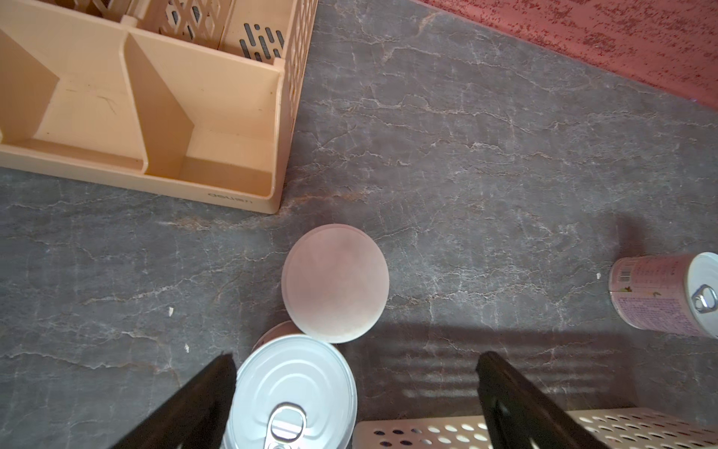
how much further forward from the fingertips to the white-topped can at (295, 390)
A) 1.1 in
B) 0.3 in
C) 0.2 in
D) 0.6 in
A
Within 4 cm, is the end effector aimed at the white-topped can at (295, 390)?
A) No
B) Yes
A
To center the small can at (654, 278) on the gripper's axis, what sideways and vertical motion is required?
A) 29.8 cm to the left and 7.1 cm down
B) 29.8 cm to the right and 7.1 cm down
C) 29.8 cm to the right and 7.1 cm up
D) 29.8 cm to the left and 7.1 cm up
B
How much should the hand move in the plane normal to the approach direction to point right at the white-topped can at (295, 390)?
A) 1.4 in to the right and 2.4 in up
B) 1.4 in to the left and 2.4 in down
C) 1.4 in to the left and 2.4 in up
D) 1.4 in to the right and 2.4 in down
B
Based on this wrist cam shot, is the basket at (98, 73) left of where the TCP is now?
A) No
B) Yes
B
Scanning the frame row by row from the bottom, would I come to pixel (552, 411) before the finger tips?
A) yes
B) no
A
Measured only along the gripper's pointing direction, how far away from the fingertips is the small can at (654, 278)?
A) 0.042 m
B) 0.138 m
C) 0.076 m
B
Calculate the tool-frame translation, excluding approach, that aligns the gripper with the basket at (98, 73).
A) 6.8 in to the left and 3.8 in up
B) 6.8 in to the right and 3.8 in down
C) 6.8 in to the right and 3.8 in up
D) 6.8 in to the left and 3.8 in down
A
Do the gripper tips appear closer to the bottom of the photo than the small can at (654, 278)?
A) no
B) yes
B
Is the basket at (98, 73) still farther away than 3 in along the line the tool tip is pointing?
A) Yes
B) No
A
